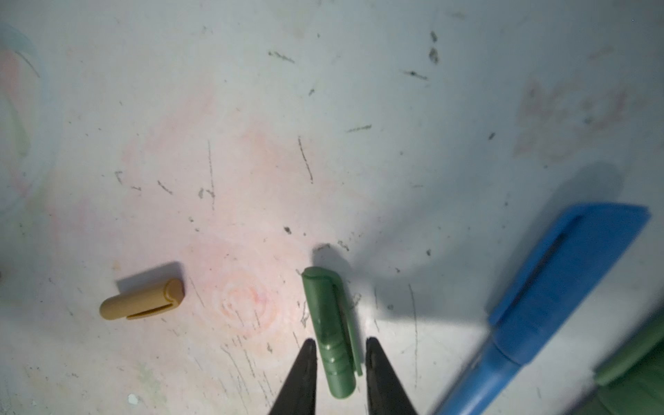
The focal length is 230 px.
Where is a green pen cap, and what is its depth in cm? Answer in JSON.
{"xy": [330, 330], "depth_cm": 10.1}
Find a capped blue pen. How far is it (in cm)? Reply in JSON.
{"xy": [560, 287], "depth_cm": 7.5}
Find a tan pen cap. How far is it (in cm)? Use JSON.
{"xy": [142, 300], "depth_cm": 12.9}
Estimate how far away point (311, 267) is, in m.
0.108
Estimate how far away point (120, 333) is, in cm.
15.9
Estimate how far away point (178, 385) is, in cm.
15.6
